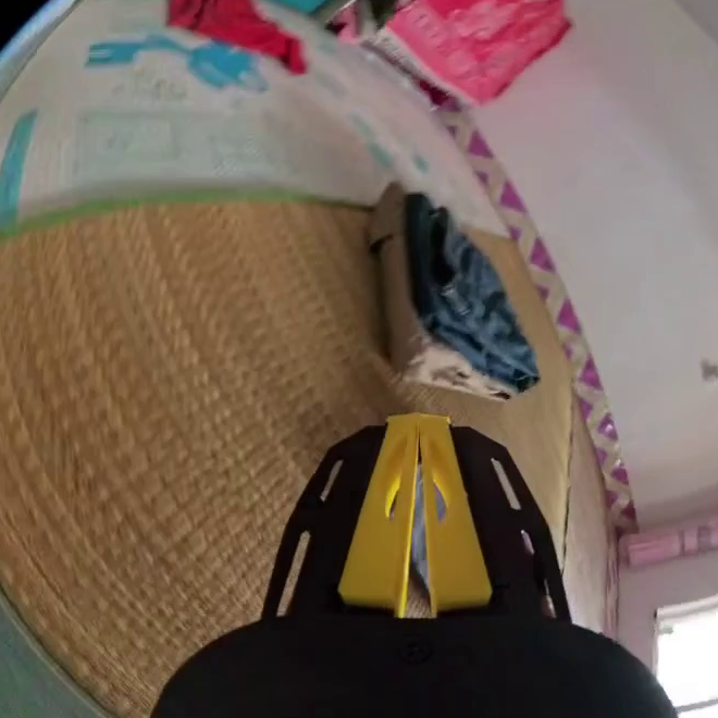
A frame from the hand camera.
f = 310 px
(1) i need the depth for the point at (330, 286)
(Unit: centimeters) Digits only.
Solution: 43
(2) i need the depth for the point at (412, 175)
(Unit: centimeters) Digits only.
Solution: 87
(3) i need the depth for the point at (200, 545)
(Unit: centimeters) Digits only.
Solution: 20
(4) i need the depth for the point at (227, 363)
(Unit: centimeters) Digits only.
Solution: 29
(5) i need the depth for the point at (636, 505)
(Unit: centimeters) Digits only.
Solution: 167
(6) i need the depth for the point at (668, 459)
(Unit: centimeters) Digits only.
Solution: 145
